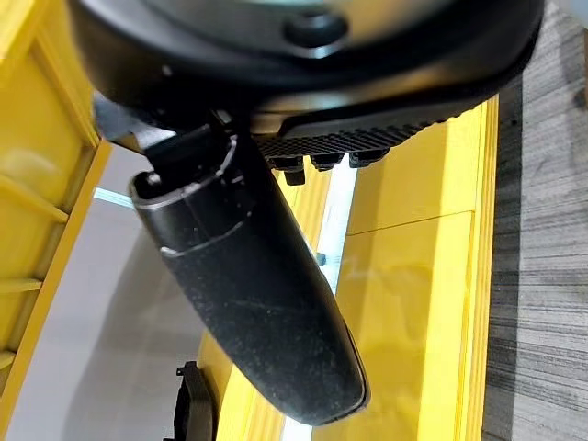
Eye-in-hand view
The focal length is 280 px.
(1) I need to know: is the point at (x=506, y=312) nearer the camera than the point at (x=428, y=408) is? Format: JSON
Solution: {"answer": false}
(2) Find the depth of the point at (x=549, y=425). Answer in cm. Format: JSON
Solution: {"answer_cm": 49.4}
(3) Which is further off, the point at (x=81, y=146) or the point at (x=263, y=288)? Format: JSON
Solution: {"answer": "point at (x=81, y=146)"}
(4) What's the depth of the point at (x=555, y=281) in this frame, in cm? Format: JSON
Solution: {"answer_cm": 55.2}
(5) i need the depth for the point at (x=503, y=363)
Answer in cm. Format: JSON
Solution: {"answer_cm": 58.9}
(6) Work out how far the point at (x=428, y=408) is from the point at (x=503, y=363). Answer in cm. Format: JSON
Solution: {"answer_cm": 21.6}
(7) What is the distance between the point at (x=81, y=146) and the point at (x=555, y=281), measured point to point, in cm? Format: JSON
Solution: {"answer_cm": 99.7}
